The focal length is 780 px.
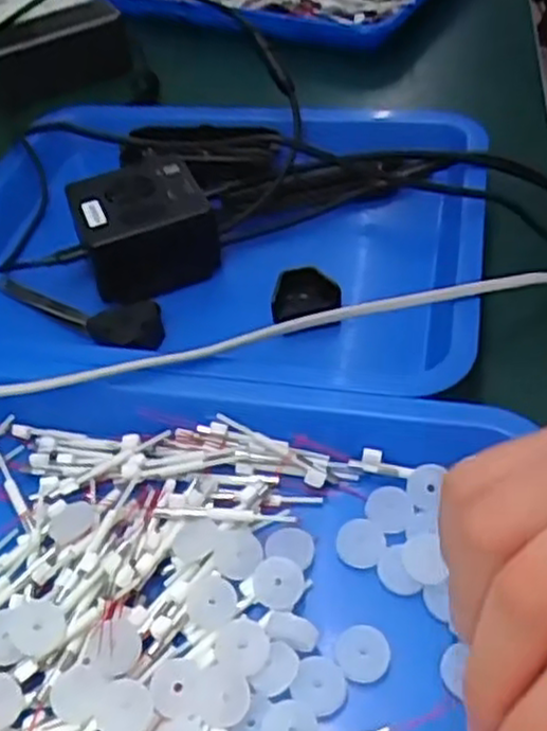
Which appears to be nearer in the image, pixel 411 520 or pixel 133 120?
pixel 411 520

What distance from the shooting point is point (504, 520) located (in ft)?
0.59

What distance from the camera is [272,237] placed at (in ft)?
1.65

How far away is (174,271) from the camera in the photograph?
46.9 centimetres

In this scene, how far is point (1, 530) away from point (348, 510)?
16.1 cm

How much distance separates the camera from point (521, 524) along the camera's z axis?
0.583ft

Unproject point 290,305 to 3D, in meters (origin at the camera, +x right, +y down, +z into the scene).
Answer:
(0.010, -0.035, 0.457)

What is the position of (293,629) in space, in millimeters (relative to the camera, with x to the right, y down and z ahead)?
(8, 103, 304)

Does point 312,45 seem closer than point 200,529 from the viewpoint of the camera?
No

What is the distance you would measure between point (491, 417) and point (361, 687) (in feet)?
0.43

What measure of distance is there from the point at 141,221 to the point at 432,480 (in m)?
0.22

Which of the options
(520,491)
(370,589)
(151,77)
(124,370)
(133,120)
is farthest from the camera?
(151,77)

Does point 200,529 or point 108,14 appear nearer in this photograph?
point 200,529

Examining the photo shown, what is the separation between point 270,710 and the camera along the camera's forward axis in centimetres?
29.1

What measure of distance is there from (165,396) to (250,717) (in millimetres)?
152

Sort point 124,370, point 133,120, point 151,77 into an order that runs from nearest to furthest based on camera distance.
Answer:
point 124,370 < point 133,120 < point 151,77

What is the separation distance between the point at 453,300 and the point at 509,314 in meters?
0.04

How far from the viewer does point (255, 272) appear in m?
0.50

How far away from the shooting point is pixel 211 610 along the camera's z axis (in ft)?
1.04

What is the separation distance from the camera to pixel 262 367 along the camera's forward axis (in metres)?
0.38

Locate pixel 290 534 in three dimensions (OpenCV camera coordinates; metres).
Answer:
(0.007, 0.075, 0.346)

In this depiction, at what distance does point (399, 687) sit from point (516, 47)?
840 millimetres

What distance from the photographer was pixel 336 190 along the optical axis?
516 millimetres
